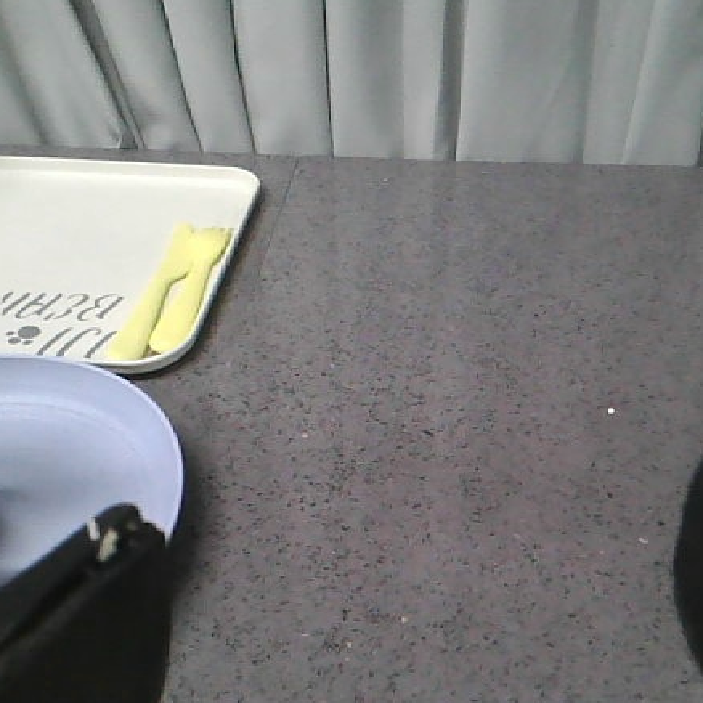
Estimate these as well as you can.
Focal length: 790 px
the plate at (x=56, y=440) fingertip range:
35.1 centimeters.
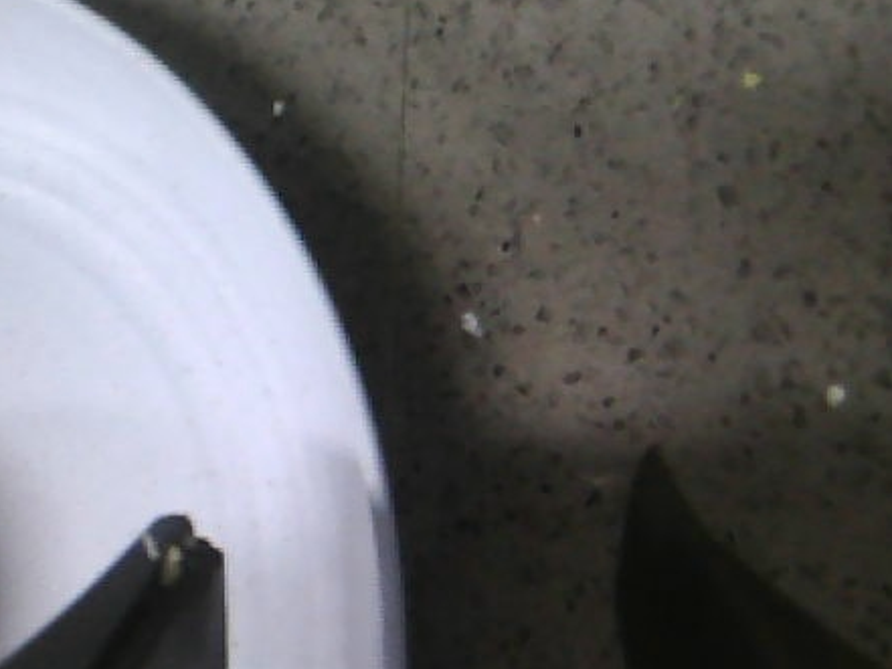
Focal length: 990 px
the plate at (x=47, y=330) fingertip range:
9.5 centimeters.
